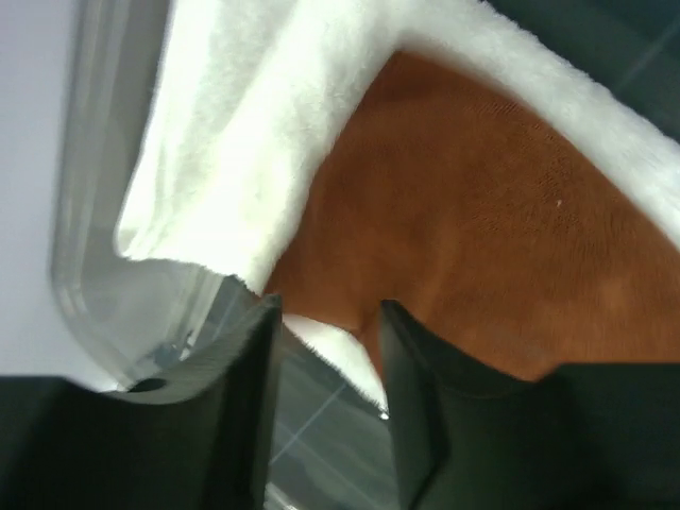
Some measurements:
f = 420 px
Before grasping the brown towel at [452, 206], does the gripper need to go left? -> no
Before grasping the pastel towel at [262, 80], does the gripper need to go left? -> yes
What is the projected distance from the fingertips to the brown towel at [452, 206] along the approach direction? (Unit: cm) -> roughly 5.1 cm
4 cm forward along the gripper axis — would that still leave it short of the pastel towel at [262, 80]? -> yes
